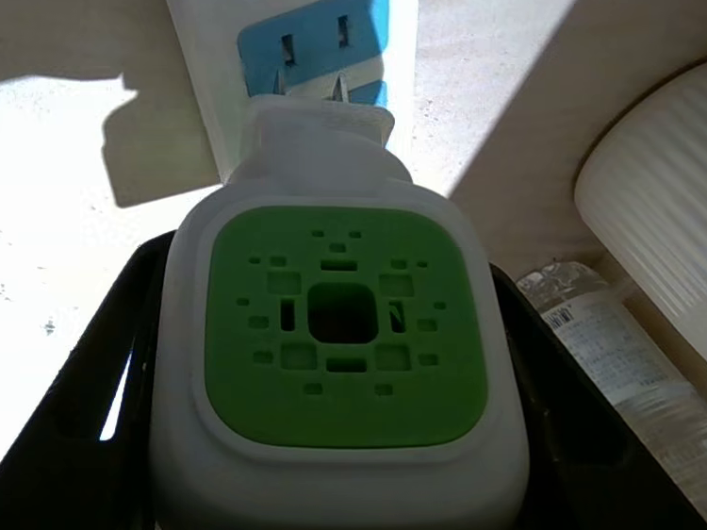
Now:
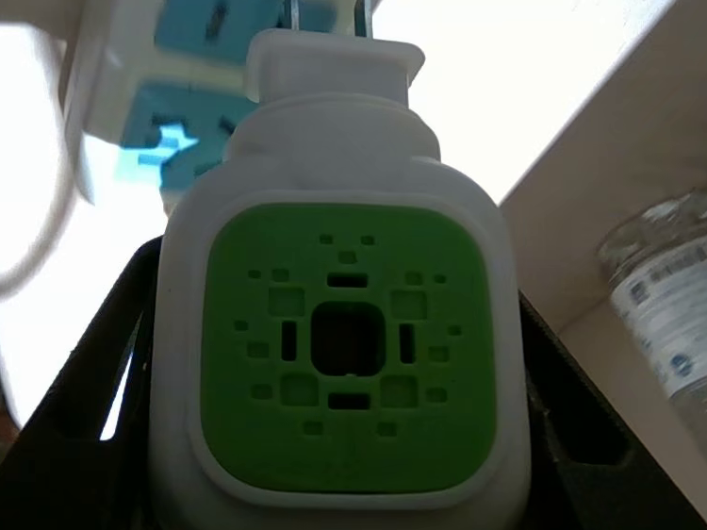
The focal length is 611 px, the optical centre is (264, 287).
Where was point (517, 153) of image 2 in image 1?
hidden
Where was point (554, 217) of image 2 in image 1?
hidden
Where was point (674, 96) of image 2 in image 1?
[515, 193]
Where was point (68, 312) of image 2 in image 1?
[4, 422]
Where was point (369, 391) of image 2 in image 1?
on the gripper
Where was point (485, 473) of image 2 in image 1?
on the gripper
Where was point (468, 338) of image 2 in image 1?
on the gripper
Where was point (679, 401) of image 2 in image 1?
hidden
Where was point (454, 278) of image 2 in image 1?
on the gripper
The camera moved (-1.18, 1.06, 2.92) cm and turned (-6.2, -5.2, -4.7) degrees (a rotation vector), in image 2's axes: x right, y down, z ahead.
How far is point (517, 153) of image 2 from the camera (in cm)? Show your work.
In image 1: hidden, so can't triangulate
Depth: about 22.5 cm
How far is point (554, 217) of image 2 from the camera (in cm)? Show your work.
In image 1: hidden, so can't triangulate
Depth: about 27.5 cm
